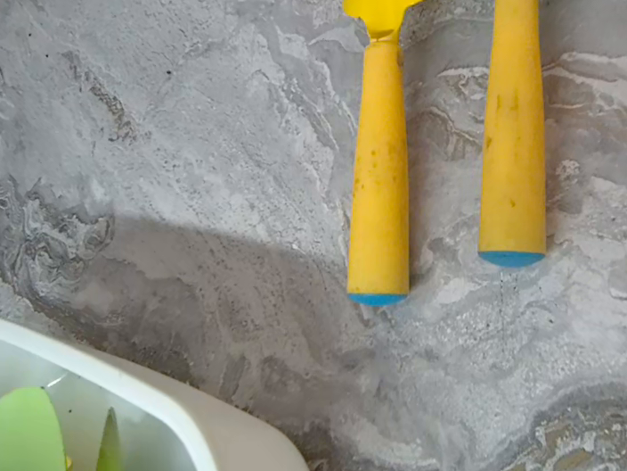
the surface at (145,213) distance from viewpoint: 37 centimetres.
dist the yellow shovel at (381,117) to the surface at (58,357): 15 centimetres.
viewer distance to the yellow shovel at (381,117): 24 centimetres.
